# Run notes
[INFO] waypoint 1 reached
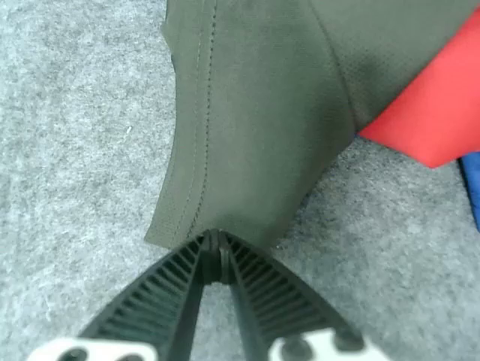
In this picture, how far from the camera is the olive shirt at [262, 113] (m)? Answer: 0.152
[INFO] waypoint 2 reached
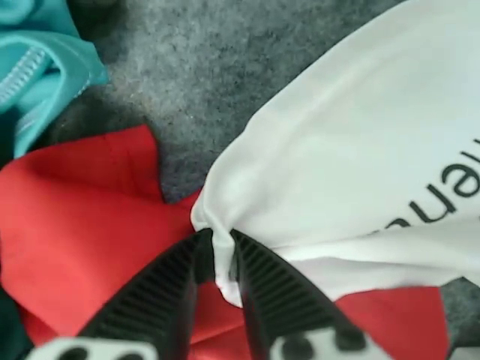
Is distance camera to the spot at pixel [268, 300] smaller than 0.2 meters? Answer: Yep.
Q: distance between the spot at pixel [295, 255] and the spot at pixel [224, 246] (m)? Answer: 0.034
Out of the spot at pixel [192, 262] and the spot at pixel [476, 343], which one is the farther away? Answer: spot at pixel [476, 343]
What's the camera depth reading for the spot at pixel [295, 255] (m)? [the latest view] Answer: 0.142
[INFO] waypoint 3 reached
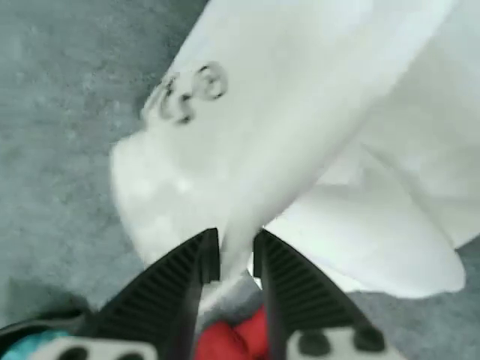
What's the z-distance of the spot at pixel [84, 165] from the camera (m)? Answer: 0.184
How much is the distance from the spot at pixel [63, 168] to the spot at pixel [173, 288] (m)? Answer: 0.122
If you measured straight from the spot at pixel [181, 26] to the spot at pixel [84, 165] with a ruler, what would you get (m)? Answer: 0.088
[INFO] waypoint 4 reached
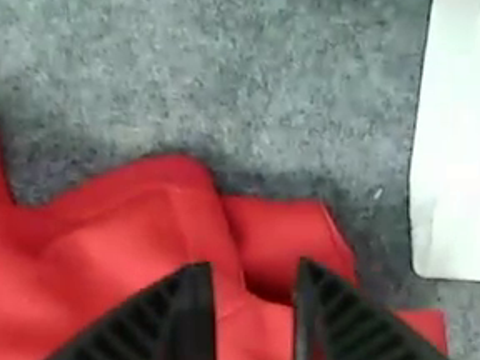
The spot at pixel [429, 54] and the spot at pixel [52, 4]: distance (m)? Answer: 0.089
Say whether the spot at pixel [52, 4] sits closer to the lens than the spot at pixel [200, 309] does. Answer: Nope.
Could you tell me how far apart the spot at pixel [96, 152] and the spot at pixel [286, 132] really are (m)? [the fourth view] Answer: 0.048
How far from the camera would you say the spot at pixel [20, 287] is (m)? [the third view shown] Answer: 0.215
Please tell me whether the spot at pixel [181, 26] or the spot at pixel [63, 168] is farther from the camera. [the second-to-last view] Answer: spot at pixel [63, 168]
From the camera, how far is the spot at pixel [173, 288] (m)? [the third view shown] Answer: 0.097
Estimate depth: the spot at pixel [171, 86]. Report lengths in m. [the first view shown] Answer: 0.182
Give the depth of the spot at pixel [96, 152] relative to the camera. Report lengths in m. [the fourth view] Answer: 0.190
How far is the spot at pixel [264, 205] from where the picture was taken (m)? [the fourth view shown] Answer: 0.186
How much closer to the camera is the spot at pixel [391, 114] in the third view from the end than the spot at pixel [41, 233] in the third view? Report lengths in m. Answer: 0.072
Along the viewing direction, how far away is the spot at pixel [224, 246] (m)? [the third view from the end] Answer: 0.126
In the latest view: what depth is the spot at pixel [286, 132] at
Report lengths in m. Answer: 0.187
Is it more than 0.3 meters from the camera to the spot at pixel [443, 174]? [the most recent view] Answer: Nope.
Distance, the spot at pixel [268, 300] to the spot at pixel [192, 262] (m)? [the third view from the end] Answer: 0.029
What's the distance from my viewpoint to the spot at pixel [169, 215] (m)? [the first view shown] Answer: 0.171
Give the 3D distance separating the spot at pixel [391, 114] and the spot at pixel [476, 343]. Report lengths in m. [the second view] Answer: 0.150
